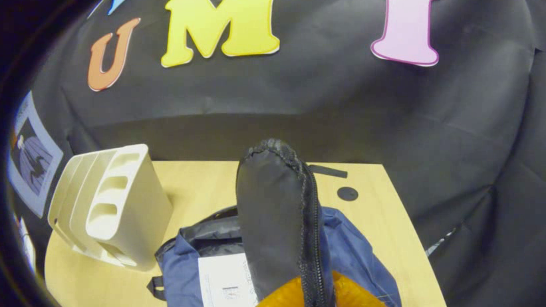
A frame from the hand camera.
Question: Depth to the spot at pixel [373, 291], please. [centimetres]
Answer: 24.9 cm

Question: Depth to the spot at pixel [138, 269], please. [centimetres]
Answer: 33.7 cm

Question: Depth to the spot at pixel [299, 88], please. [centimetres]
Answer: 54.4 cm

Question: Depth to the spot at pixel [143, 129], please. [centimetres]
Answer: 69.5 cm

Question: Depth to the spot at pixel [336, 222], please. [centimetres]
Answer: 39.1 cm

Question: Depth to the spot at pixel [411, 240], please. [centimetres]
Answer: 38.4 cm

